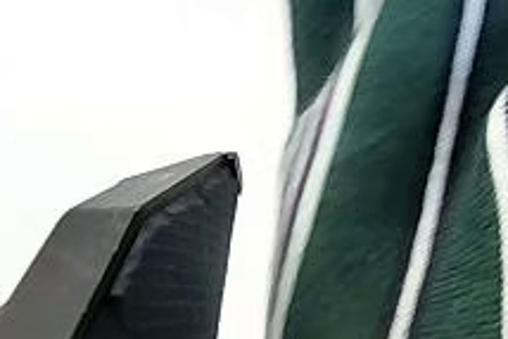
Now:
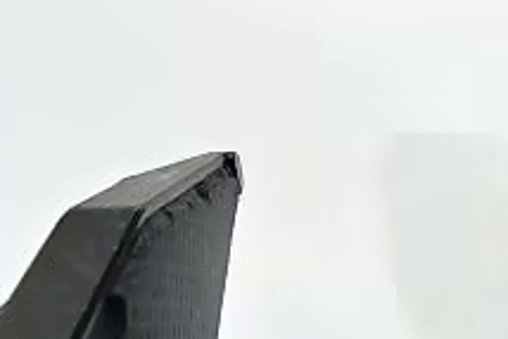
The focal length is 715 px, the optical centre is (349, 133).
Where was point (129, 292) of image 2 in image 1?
on the gripper
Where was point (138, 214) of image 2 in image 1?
on the gripper
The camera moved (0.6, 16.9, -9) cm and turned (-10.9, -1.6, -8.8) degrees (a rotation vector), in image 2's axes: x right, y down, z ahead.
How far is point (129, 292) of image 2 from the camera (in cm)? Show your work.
Match in image 1: it moves with the camera, so can't triangulate
Estimated depth ≈ 6.5 cm
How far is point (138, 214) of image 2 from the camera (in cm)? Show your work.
Match in image 1: it moves with the camera, so can't triangulate
Estimated depth ≈ 7.1 cm
